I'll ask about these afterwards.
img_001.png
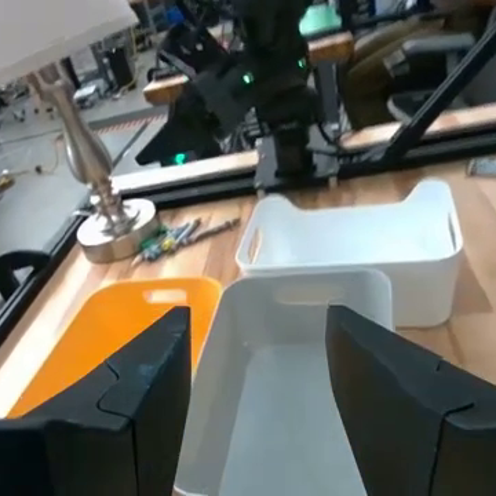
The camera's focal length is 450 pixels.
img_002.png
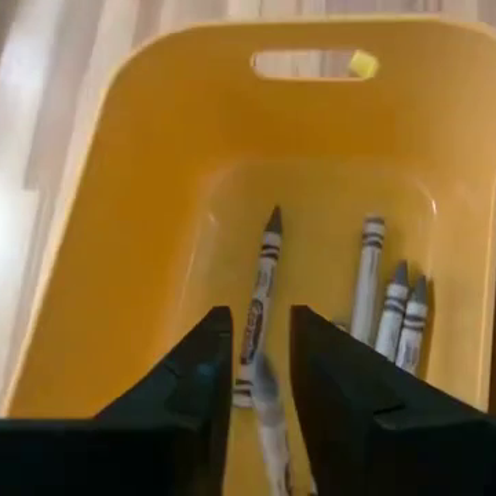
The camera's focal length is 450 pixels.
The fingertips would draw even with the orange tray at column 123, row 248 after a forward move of 7.5 cm.
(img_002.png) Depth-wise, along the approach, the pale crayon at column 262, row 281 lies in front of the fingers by 8.9 cm.
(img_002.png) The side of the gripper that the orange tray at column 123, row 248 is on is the left.
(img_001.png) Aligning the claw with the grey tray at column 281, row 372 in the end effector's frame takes 4.2 cm right and 18.2 cm down.
